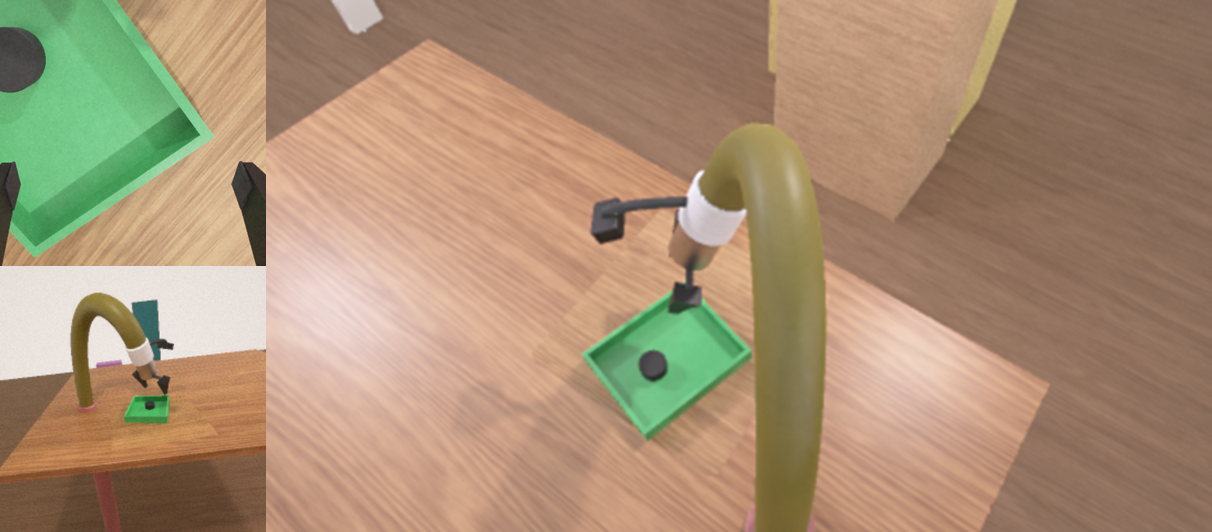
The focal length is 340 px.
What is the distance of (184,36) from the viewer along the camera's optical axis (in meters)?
0.243

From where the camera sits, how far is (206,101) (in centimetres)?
25.7

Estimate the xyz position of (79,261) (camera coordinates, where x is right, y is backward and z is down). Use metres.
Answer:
(-0.047, -0.296, 0.112)

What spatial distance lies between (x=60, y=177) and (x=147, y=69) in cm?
10.8

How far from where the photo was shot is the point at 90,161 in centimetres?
26.6

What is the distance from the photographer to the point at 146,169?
0.802 feet

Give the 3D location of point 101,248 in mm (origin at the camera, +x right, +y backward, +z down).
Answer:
(-27, -292, 99)

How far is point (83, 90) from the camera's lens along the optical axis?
0.250 m

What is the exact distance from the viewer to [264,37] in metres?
0.244

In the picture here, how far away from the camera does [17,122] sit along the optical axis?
0.256 m

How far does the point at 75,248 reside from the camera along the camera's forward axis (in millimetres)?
292

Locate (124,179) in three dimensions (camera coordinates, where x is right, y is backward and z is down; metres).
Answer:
(-0.007, -0.255, 0.035)

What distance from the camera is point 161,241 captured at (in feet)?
0.954
